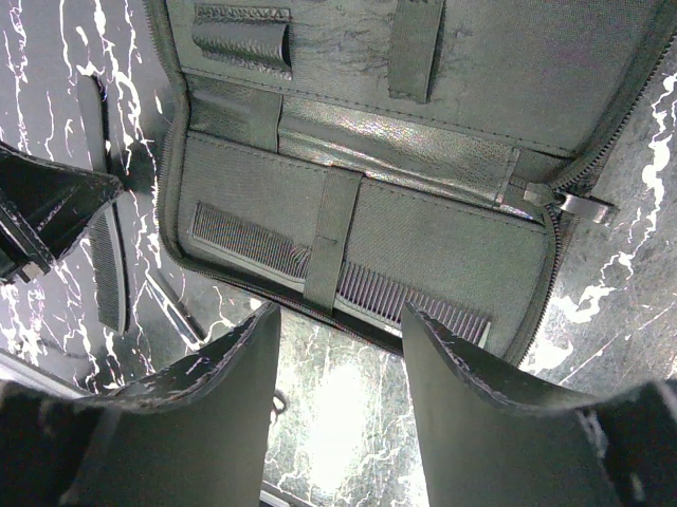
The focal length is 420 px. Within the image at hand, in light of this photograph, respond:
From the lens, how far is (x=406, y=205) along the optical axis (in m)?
0.202

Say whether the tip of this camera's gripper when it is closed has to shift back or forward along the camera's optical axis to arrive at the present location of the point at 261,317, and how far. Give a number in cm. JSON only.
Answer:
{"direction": "back", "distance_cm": 2.4}

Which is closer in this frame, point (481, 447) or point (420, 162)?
point (481, 447)

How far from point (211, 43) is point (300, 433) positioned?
26.0 centimetres

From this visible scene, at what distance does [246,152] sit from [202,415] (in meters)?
0.183

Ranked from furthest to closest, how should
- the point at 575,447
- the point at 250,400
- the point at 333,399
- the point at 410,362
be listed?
the point at 333,399 > the point at 410,362 > the point at 250,400 > the point at 575,447

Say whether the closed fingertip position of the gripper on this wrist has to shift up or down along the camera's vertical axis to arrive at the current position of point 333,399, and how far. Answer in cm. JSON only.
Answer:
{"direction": "down", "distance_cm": 7.7}

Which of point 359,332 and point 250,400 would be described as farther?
point 359,332

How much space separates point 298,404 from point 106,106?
24.2 cm

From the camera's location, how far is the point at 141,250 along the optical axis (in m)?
0.308

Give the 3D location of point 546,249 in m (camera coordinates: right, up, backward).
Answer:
(0.090, 0.004, -0.183)

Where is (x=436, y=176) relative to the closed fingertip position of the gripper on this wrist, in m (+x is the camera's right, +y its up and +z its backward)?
(0.045, 0.057, -0.043)

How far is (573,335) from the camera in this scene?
201 millimetres

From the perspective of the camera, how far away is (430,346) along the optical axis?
10.2cm

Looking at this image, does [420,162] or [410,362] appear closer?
[410,362]

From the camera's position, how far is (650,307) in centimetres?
18.3

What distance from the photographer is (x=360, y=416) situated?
10.88 inches

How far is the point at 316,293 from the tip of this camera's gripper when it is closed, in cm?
8.4

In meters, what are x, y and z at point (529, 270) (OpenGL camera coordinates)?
(0.085, -0.006, -0.188)

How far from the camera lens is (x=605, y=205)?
0.559 feet

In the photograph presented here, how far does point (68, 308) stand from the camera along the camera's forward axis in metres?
0.377

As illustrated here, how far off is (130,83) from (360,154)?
6.39 inches

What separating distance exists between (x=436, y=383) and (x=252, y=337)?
0.048 meters

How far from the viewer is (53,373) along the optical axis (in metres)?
0.433

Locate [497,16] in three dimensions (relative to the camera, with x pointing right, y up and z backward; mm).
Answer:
(58, 90, -153)

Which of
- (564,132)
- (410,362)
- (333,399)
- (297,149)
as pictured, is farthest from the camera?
(333,399)

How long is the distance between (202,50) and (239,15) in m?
0.033
